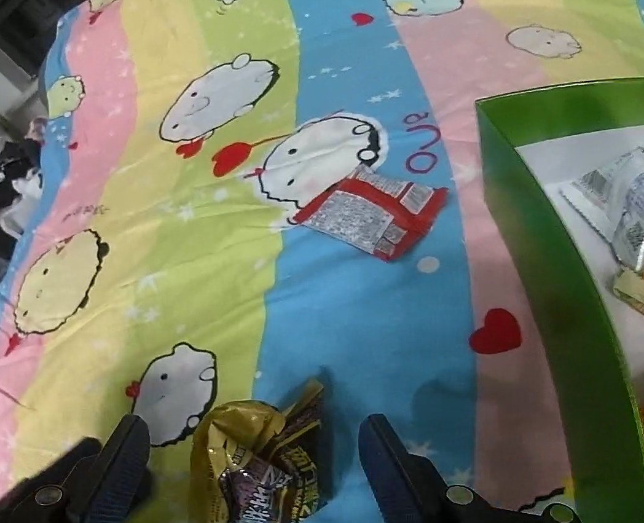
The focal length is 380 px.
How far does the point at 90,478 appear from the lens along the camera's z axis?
0.066 metres

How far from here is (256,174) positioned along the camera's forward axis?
0.981ft

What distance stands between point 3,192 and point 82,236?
373 mm

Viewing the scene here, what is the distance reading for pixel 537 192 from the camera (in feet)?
0.404

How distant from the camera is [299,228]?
0.249m

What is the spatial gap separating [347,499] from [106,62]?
0.618 metres

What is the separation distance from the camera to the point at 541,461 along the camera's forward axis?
0.126 metres

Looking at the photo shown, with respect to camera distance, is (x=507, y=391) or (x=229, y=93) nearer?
(x=507, y=391)

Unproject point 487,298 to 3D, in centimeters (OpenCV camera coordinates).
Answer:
(8.5, 1.6, 18.0)

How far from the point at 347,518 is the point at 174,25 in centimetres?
57.4

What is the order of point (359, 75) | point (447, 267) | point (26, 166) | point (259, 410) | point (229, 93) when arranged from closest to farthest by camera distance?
point (259, 410)
point (447, 267)
point (359, 75)
point (229, 93)
point (26, 166)

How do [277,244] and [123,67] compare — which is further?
[123,67]

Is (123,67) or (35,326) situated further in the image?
(123,67)

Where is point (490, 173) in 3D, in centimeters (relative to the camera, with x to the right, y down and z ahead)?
(8.8, -4.8, 18.2)

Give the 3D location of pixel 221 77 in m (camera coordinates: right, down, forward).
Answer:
(-0.117, -0.241, 0.436)

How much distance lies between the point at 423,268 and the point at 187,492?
178 millimetres

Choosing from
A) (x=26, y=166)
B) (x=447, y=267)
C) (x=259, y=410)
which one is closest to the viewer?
(x=259, y=410)

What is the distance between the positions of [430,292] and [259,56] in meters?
0.389

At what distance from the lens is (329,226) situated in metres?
0.225

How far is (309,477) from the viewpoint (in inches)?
5.28

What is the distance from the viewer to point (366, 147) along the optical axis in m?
0.272

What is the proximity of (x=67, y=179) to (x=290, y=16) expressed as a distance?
380 millimetres

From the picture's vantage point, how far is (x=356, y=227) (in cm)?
21.4
